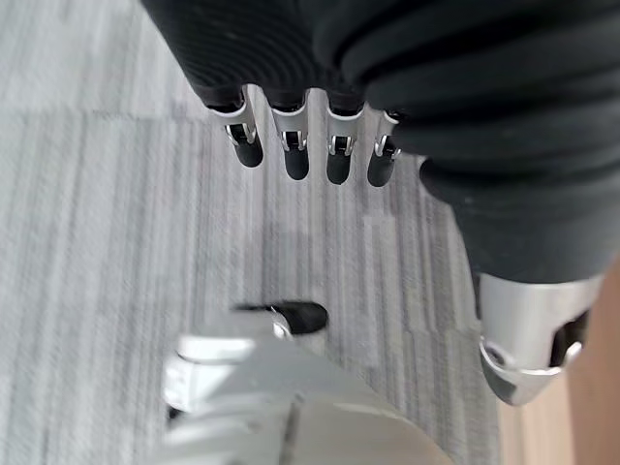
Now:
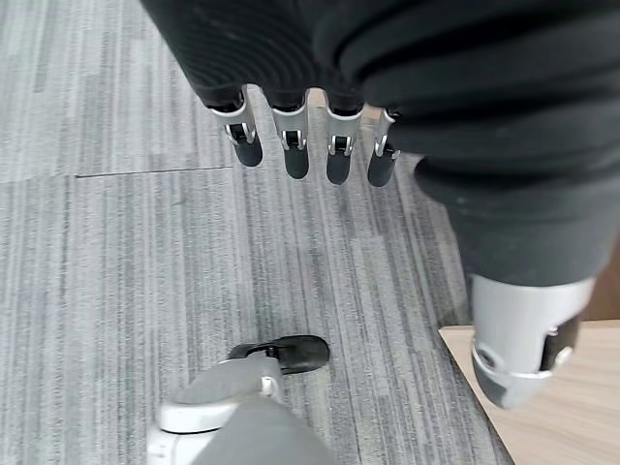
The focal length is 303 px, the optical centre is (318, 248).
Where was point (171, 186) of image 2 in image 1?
[191, 137]
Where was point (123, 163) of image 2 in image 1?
[143, 106]
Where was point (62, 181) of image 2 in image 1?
[80, 116]
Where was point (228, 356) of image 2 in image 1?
[229, 311]
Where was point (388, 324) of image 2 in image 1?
[387, 301]
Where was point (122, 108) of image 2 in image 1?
[148, 48]
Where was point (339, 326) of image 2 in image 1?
[340, 297]
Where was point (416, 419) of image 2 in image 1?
[400, 393]
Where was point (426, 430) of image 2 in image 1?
[408, 403]
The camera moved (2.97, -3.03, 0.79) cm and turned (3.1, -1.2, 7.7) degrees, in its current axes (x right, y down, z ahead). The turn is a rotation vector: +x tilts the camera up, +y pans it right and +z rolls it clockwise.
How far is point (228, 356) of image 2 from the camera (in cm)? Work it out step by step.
In image 1: (229, 311)
Lens distortion: small
Corrected for the turn = (229, 311) rotated by (-3.1, 1.2, -7.7) degrees = (245, 339)
Disparity in x = 245 − 228 = 17 px
Pixels from centre = 245 − 318 = -73 px
Depth = (focal length × move right − pixels from centre × move ahead) ÷ disparity = (303 × 2.97 − (-73) × 0.79) ÷ 17 = (899.91 − (-57.67)) ÷ 17 = 957.58 ÷ 17 = 56.3 cm
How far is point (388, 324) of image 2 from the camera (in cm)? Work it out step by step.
In image 1: (387, 301)
Lens distortion: small
Corrected for the turn = (387, 301) rotated by (-3.1, 1.2, -7.7) degrees = (402, 308)
Disparity in y = 308 − 324 = -16 px
Pixels from centre = 308 − 248 = 60 px
Depth = (focal length × move down − pixels from centre × move ahead) ÷ disparity = (303 × (-3.03) − 60 × 0.79) ÷ (-16) = (-918.09 − 47.4) ÷ (-16) = -965.49 ÷ (-16) = 60.3 cm
